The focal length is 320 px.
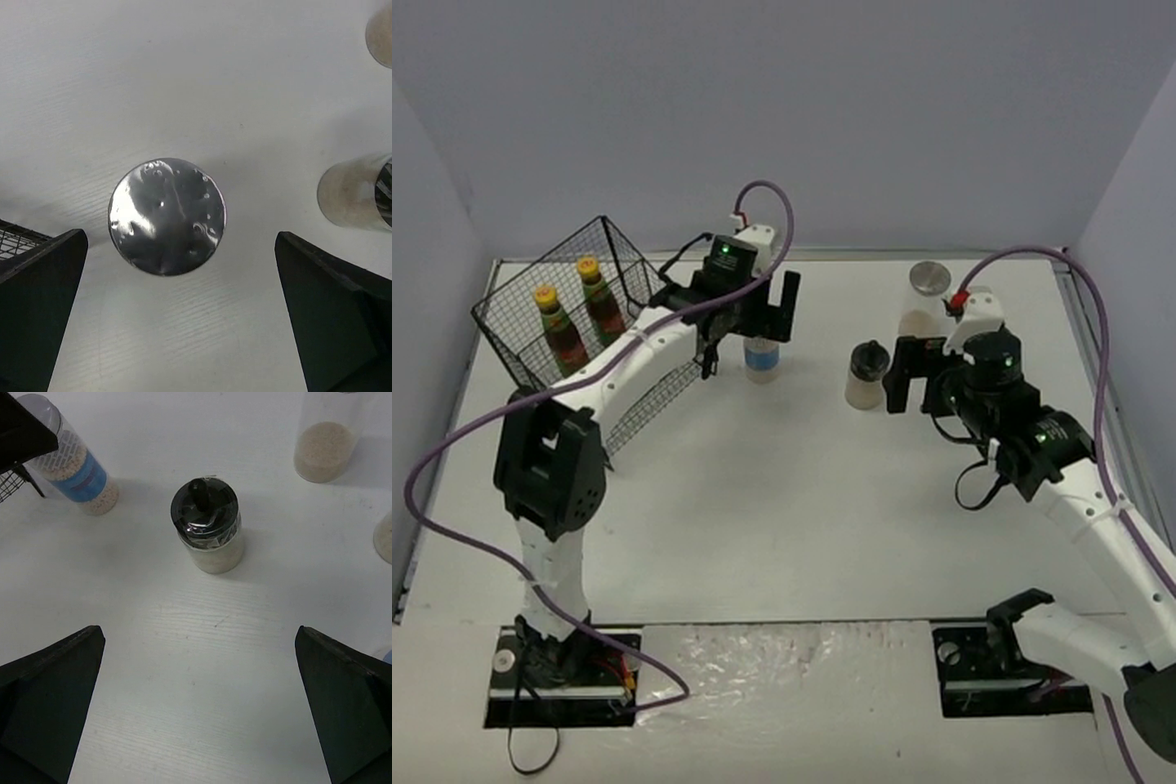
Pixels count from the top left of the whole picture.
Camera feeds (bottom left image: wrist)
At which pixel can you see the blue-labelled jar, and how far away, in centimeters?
(74, 466), 33.6 centimeters

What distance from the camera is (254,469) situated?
0.402 m

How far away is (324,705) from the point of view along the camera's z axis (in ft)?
0.369

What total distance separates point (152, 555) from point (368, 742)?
342 millimetres

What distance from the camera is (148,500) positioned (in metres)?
0.419

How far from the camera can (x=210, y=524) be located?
0.278 meters

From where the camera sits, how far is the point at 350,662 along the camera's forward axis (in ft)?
0.313

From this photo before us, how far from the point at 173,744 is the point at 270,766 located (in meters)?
0.103

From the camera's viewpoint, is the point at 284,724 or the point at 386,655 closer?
the point at 386,655

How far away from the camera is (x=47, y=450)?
0.260m

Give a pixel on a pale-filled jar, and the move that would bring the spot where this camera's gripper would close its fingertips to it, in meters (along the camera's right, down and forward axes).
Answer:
(326, 441), offset (0.134, -0.170, 0.176)

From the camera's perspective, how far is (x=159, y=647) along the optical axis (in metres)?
0.373

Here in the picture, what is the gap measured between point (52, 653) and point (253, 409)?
42.7 centimetres

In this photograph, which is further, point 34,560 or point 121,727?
point 34,560

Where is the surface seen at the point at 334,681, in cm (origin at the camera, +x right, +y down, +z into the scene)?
(4.5, 3.0, 10.4)

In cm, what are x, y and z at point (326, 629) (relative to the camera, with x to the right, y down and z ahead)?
(14.1, 4.4, 34.6)

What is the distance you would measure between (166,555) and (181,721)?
0.193 metres

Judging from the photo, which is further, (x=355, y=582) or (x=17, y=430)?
(x=355, y=582)

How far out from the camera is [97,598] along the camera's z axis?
401mm
